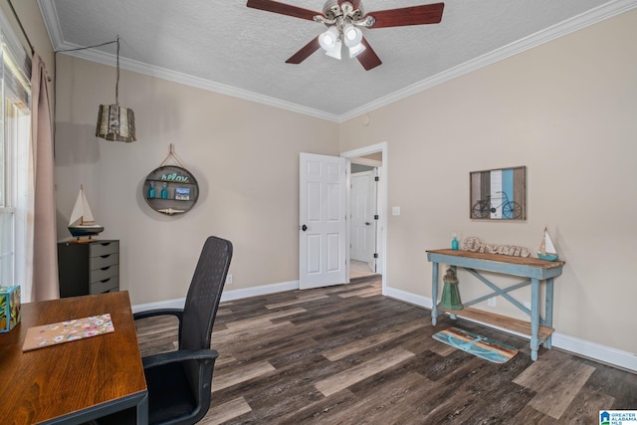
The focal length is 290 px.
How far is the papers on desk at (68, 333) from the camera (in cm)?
107.8
